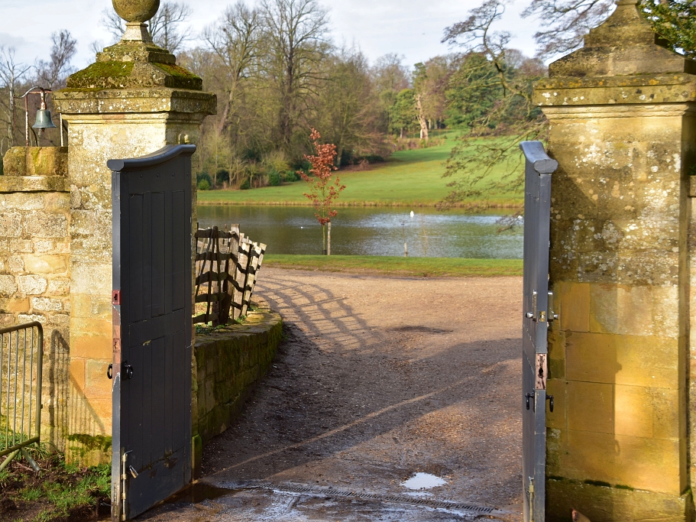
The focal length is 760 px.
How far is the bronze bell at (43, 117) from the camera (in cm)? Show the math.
Opposite edges: (31, 126), (56, 126)
Actual span ≈ 24.2 cm
Span in pixels = 56 − 31 = 25 px
Distance from the camera = focal length × actual span / span in pixels = 760 × 24.2 / 25 = 735.7 cm
